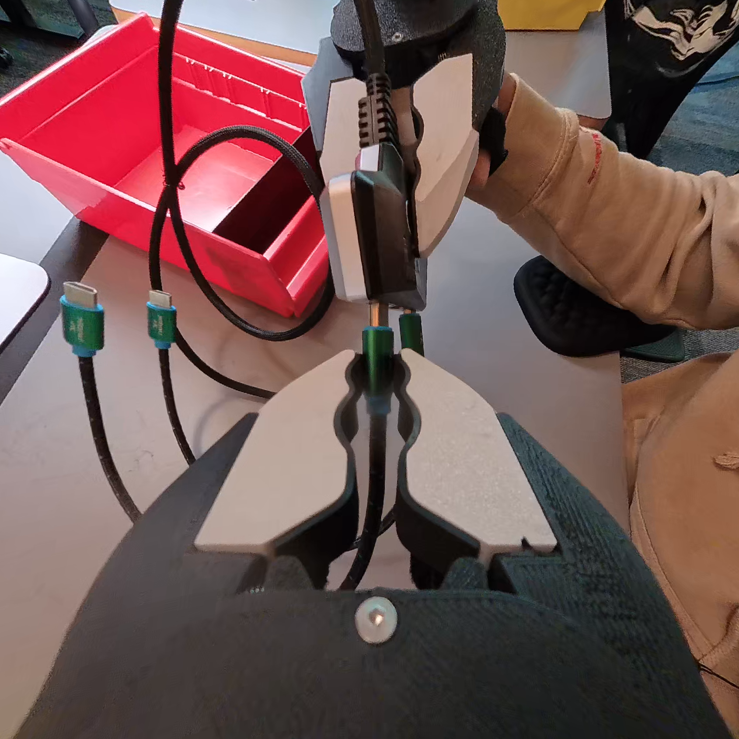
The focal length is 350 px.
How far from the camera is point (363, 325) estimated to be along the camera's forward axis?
36.6cm

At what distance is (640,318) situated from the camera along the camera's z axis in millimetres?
344

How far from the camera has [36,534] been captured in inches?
10.82

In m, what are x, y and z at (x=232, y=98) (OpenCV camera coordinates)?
(-0.151, -0.301, 0.406)

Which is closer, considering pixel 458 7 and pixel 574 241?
pixel 458 7

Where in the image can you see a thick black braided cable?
(163, 95)

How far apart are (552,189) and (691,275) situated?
15.2cm

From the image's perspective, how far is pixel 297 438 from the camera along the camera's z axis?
8.6 cm

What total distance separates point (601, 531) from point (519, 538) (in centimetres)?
1.6

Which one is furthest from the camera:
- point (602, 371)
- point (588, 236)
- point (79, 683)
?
point (602, 371)

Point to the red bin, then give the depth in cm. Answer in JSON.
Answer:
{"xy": [95, 141], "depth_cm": 38.3}

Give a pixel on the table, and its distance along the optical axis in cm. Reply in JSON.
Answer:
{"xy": [504, 305], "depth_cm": 38.6}

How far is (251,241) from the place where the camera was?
0.355 metres

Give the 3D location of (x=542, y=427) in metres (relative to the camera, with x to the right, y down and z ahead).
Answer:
(0.166, 0.057, 0.331)

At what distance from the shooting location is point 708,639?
250 millimetres

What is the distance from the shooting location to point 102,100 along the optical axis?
14.80 inches

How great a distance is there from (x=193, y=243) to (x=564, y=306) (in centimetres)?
35.7

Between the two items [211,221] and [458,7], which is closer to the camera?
[458,7]

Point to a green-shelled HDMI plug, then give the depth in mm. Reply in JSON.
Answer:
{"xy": [378, 345], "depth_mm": 126}

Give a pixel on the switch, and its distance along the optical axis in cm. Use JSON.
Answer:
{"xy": [370, 231], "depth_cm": 11.5}

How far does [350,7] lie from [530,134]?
0.455ft

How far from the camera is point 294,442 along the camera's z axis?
8.5 centimetres
